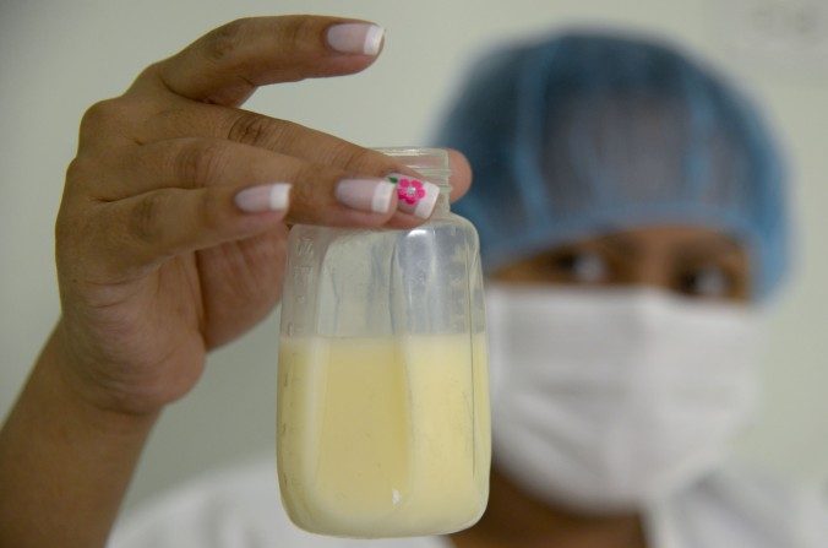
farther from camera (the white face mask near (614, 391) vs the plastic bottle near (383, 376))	the white face mask
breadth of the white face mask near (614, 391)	6.3 in
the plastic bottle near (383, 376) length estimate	5.1 in
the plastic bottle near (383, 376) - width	2.7 in
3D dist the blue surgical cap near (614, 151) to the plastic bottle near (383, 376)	17.8 in
